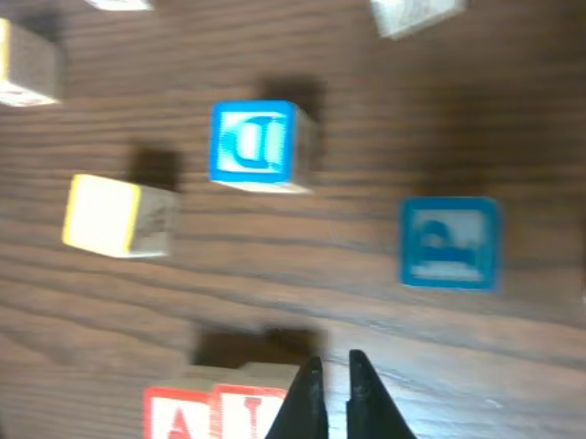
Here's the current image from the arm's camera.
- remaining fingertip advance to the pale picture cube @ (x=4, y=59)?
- 13.2 centimetres
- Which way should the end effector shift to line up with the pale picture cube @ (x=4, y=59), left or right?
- left
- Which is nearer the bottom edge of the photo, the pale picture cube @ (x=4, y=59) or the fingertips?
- the fingertips
